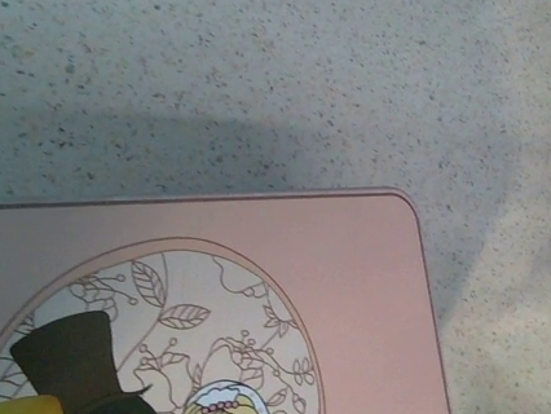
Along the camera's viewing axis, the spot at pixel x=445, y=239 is 14.0 inches out.
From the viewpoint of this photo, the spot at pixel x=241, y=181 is 11.4 inches away.
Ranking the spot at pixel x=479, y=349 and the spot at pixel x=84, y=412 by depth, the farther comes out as the spot at pixel x=479, y=349.
